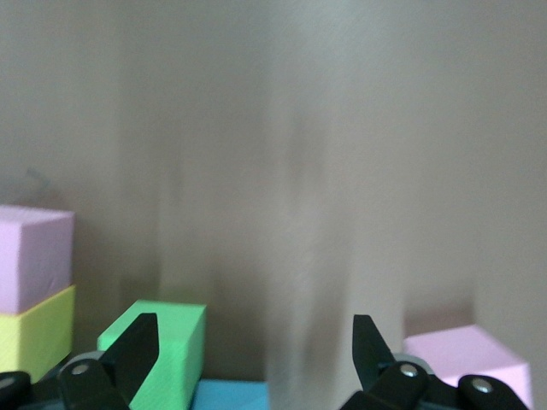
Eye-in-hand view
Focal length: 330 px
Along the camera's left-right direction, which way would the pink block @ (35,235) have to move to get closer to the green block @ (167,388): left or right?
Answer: Right.
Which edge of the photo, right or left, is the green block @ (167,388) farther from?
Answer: Right.
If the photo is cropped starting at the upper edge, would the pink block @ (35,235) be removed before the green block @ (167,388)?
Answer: Yes.
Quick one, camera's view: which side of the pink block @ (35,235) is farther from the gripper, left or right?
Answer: Left.
